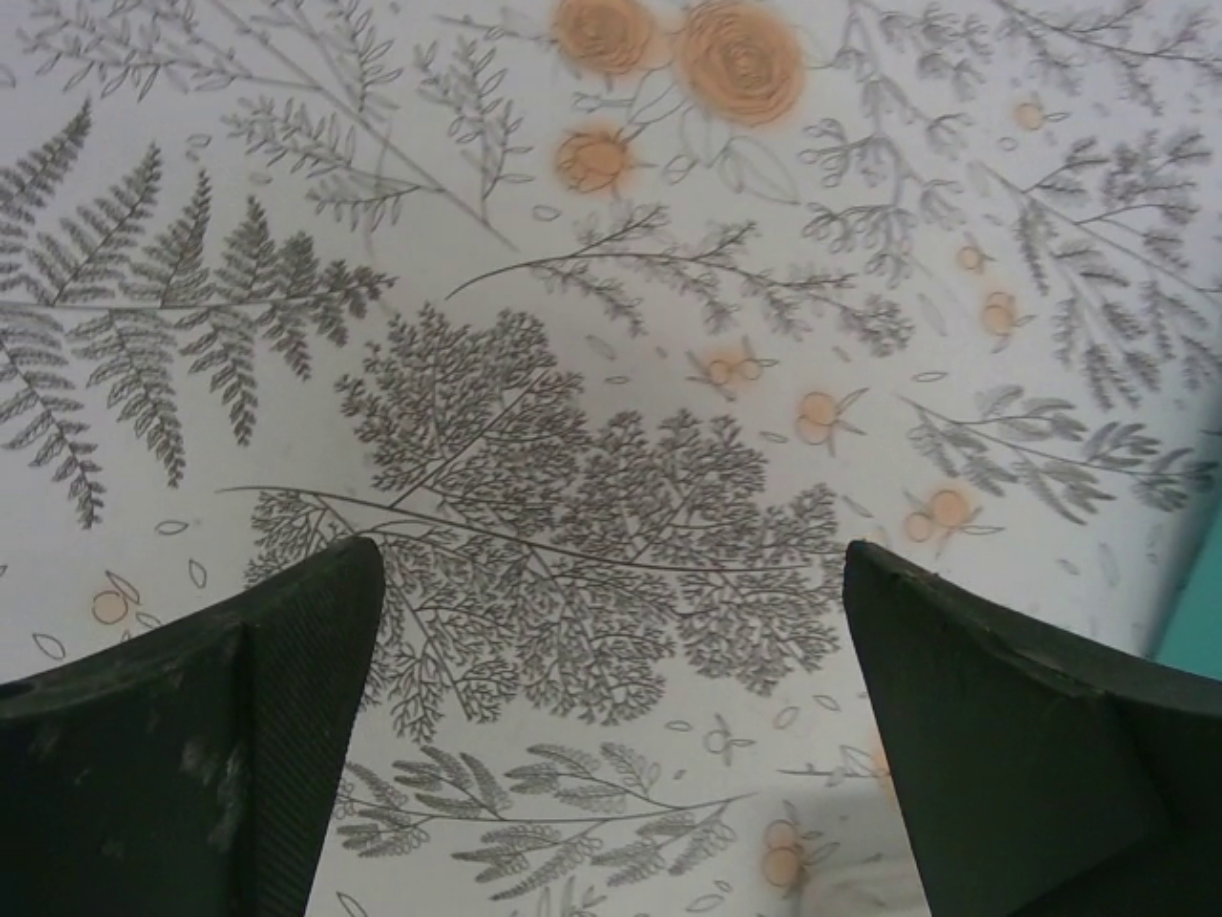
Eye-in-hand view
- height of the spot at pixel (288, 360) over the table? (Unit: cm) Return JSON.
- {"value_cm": 0.0}
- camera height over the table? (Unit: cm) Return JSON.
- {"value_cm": 19.1}
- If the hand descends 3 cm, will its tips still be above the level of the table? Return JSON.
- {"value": true}
